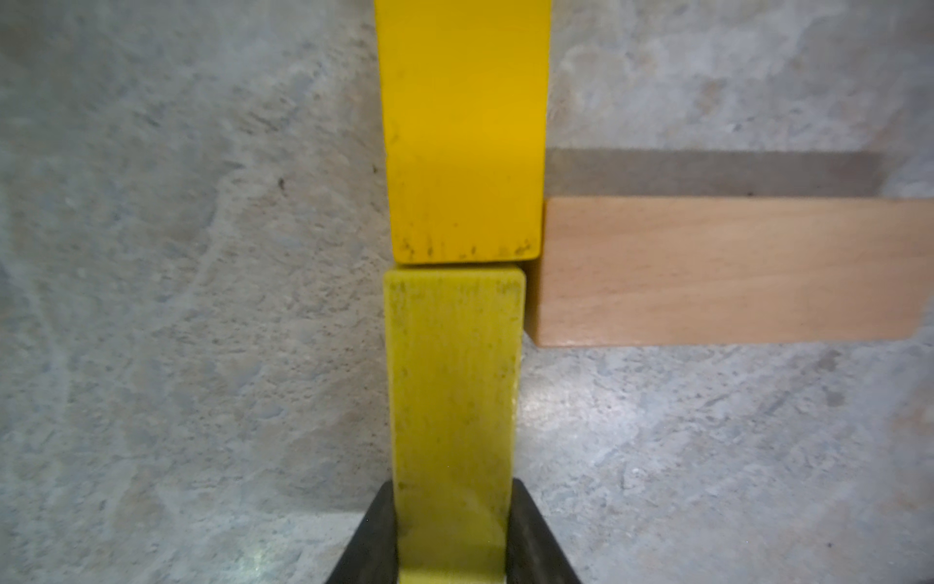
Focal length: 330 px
in-plane offset from the gripper's centerline to the yellow bar at pixel <452, 378> (cm) = left: 0.0, then up: 4.5
